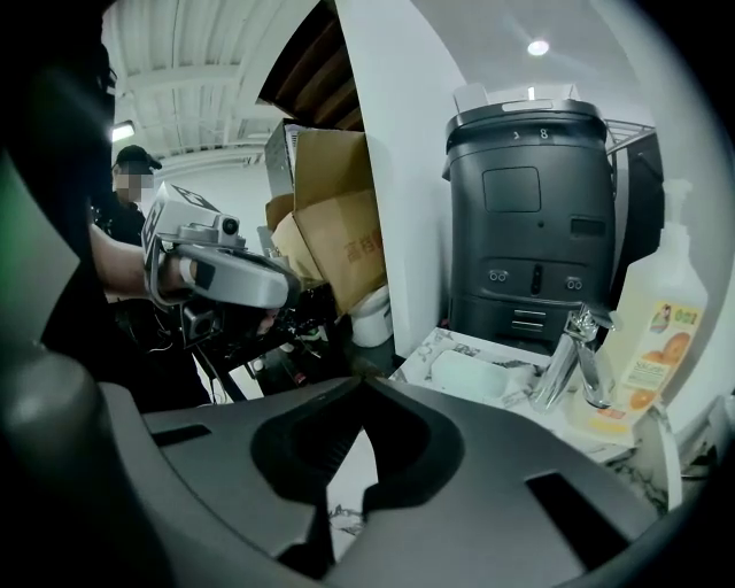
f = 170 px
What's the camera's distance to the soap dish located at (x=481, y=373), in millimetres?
256 mm
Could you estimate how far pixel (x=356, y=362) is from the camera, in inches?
40.0 in
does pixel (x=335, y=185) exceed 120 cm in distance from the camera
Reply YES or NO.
NO
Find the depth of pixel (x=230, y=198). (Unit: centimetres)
203.3 cm
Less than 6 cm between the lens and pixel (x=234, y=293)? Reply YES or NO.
NO
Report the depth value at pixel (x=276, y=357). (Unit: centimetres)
101.2 cm
